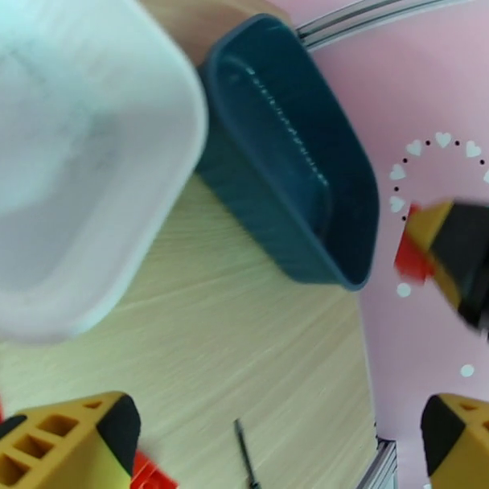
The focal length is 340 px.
**How much more must the gripper move forward for its fingers to be level with the dark grey compartment organizer box seen at (285, 162)? No need to be exact.**
28 cm

**Seen from my wrist camera, is the dark grey compartment organizer box seen at (285, 162) above or below my line, and how far? No need to be exact.**
Up 1 cm

